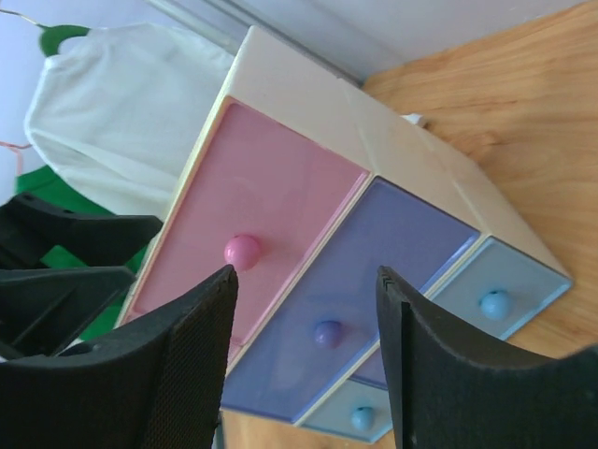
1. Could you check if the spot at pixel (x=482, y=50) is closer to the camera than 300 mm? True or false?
false
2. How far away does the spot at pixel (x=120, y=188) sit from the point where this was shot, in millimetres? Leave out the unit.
434
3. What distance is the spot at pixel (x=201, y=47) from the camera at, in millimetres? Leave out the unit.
617
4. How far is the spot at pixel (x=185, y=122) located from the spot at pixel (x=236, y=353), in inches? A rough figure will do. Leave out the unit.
15
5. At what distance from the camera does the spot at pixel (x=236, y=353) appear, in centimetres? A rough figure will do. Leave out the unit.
28
